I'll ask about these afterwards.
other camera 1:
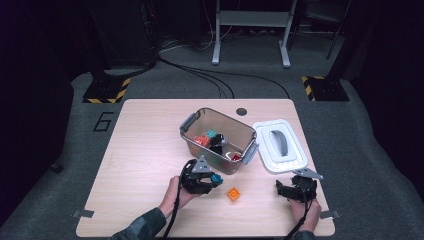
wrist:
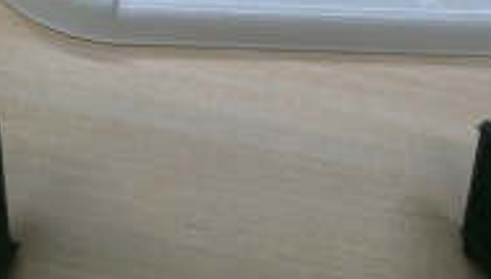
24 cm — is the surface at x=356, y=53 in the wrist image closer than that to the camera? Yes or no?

yes

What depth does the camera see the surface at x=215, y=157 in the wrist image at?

10.9 cm

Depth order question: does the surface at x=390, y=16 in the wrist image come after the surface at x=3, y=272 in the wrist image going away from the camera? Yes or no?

yes

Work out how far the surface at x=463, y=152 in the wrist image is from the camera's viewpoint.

11.5 cm

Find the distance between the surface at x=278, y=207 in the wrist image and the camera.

10.6 cm

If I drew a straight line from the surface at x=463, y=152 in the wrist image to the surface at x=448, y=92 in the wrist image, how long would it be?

1.3 cm

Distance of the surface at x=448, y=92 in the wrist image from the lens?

12.0 cm

